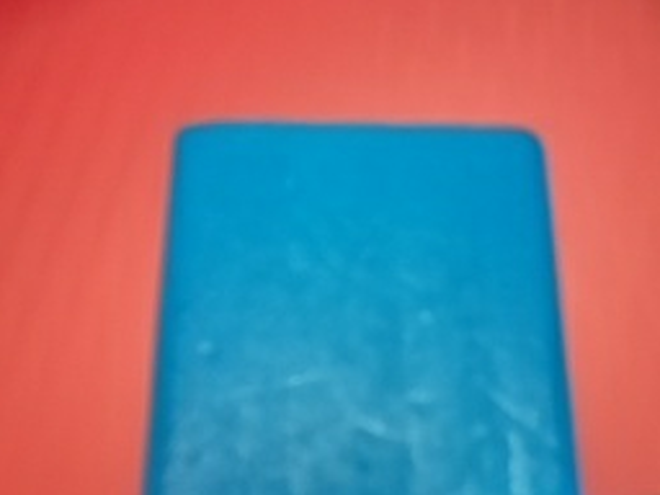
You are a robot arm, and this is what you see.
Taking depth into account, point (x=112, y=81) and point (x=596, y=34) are 106 millimeters apart.
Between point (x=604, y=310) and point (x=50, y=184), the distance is 119 millimeters.
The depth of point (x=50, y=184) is 181 millimeters.
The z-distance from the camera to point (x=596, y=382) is 172 millimeters.
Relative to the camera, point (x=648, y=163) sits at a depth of 180 millimeters.
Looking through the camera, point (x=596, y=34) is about 186 millimeters away.
